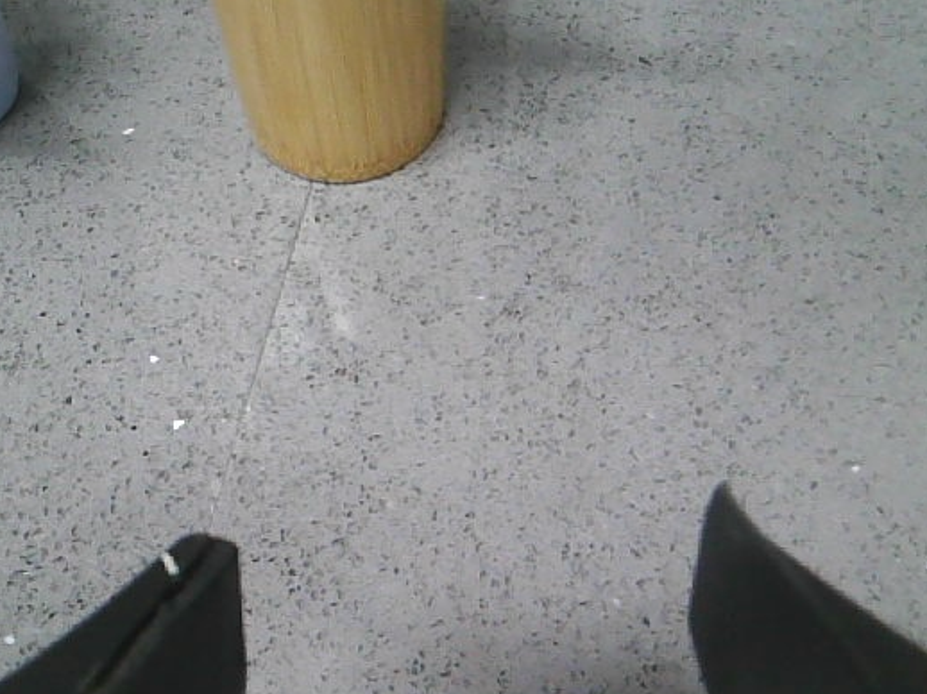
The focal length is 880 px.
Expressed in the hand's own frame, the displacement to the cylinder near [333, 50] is 40 millimetres to the left, 61 millimetres up and 202 millimetres forward.
